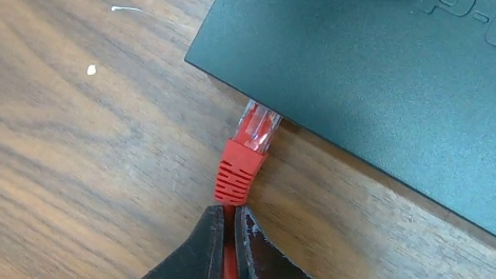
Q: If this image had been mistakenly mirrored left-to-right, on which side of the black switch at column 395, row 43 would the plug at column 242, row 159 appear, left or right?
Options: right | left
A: right
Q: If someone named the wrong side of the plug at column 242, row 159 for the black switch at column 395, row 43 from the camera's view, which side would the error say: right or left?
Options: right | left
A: left
